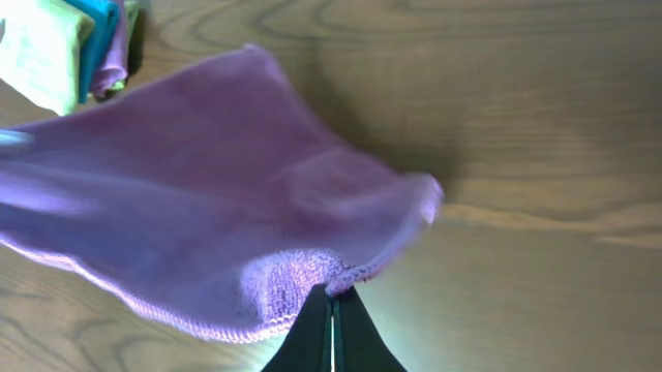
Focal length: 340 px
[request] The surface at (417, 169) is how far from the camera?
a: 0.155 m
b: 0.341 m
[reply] b
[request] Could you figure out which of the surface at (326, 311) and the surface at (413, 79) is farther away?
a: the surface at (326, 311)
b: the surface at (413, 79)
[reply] b
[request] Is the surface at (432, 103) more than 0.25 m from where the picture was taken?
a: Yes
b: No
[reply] a
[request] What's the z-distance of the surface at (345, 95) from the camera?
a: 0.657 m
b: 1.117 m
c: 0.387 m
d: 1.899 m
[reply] c
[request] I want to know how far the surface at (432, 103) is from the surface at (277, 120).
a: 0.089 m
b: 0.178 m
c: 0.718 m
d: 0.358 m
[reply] b
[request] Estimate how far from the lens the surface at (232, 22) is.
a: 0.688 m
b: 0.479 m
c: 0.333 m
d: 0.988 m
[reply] b
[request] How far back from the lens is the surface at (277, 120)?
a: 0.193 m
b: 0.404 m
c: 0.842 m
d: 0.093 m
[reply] b
